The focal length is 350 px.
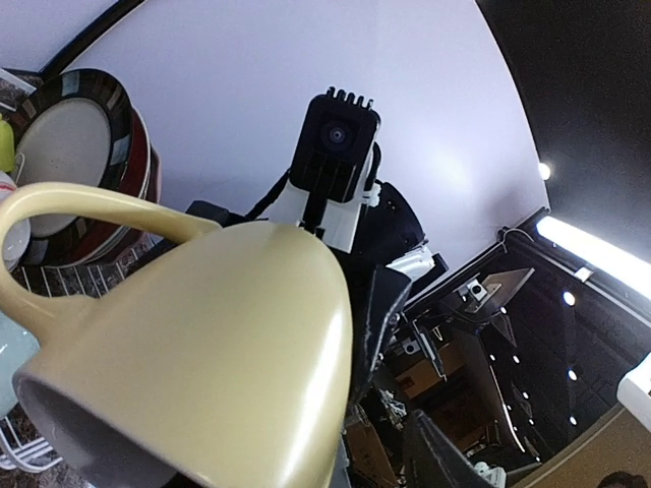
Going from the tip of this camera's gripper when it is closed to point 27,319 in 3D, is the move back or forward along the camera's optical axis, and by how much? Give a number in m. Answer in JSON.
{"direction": "back", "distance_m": 0.020}

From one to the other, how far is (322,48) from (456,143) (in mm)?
389

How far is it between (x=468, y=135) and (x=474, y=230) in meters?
0.254

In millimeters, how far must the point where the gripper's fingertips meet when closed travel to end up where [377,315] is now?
57

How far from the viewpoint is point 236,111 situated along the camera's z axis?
0.690 m

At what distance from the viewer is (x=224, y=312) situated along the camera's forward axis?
0.251ft

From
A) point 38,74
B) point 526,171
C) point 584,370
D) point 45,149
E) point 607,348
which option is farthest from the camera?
point 584,370

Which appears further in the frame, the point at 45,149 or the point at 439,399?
the point at 439,399

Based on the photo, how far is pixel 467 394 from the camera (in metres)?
3.958

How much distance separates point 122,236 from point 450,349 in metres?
4.238

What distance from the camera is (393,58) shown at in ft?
2.283

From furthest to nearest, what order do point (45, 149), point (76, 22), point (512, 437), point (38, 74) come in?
1. point (512, 437)
2. point (38, 74)
3. point (76, 22)
4. point (45, 149)

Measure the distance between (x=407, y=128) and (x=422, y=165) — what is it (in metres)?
0.096

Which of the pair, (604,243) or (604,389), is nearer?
(604,243)

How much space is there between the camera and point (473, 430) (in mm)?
3646

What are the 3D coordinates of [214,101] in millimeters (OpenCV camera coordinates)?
(-218, -305, 675)

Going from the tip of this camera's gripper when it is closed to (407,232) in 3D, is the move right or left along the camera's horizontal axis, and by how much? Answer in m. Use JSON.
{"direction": "right", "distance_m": 0.065}

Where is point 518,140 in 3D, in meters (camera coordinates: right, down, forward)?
(0.540, -0.282, 0.804)

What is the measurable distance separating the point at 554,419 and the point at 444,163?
4.624 metres

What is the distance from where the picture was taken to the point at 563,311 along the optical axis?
3372 millimetres

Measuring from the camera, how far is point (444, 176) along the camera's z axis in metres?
0.810

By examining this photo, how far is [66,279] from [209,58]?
0.522m

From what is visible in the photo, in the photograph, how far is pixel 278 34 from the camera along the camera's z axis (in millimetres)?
645

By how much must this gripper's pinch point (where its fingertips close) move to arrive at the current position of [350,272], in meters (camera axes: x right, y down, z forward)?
(0.013, -0.041, 0.074)

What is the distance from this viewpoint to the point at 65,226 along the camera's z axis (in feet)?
0.900

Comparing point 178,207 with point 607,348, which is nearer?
point 178,207

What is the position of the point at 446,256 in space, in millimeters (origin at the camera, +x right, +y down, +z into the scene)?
(345, 30, 892)
